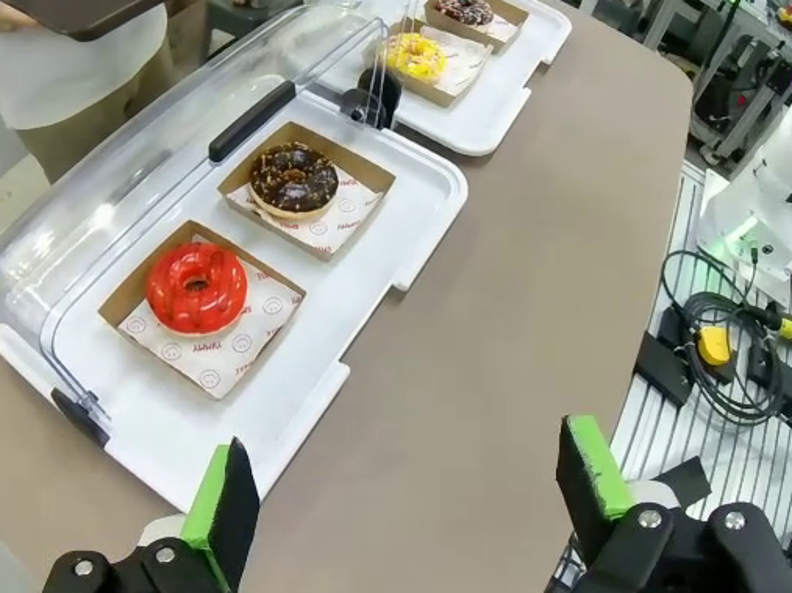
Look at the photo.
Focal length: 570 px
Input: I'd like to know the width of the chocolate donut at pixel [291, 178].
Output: I'd put it at 9.1 cm.
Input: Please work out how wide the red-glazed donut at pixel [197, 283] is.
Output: 8.9 cm or so.
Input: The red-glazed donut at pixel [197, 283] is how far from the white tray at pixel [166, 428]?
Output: About 13.4 cm.
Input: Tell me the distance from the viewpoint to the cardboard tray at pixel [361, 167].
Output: 61.0 cm.
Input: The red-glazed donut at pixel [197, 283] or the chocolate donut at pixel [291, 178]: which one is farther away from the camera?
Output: The farther one is the chocolate donut.
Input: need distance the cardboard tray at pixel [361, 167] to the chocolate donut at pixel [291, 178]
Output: Approximately 8.2 cm.
